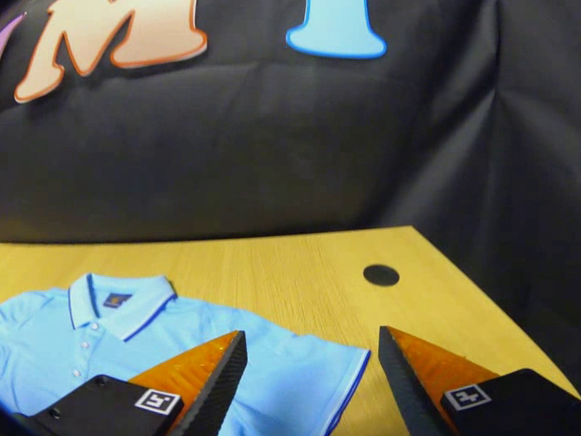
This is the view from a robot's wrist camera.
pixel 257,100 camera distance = 34.2 centimetres
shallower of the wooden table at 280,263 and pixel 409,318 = pixel 409,318
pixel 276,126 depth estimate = 36.9 centimetres
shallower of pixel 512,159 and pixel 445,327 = pixel 445,327
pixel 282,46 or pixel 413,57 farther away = pixel 413,57
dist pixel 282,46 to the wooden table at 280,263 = 36.1 centimetres
